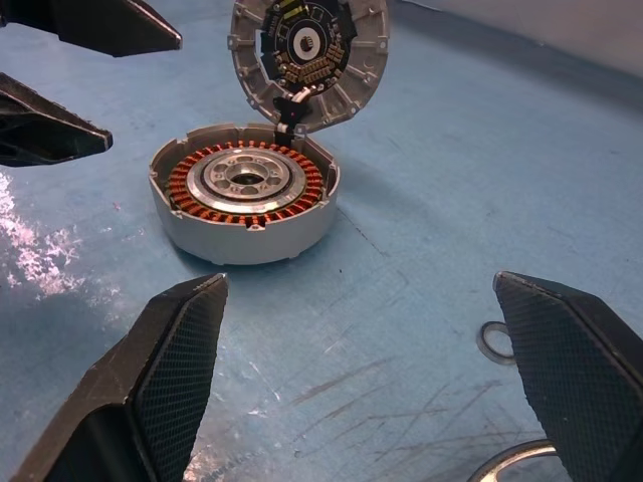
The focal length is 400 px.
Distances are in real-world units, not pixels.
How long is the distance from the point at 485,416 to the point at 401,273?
7.7cm

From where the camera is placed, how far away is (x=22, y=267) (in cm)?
18.3

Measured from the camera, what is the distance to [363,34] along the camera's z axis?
0.662 feet

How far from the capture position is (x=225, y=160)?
0.701 ft

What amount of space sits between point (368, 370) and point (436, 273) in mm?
70

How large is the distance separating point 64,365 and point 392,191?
19.8 centimetres

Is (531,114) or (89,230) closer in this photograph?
(89,230)

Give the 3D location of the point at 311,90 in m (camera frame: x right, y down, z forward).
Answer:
(-0.005, -0.087, 0.226)

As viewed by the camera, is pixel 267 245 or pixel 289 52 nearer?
pixel 267 245

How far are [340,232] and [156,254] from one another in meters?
0.10

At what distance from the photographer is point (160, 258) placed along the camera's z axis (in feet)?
0.64

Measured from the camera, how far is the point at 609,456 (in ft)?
0.21

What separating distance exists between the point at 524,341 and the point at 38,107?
14.1 centimetres

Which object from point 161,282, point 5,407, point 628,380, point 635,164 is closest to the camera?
point 628,380

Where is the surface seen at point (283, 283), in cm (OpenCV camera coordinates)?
(-1.8, 2.1, 19.3)

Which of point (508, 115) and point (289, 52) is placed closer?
point (289, 52)

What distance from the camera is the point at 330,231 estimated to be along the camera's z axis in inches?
8.77

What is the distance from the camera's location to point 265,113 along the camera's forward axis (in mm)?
238

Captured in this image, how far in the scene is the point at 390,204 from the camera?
0.24 meters

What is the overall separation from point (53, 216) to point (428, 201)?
219mm

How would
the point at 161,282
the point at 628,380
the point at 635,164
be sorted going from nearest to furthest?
1. the point at 628,380
2. the point at 161,282
3. the point at 635,164

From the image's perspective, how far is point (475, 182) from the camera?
27.3 cm

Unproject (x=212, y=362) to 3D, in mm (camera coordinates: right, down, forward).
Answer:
(-26, 29, 92)
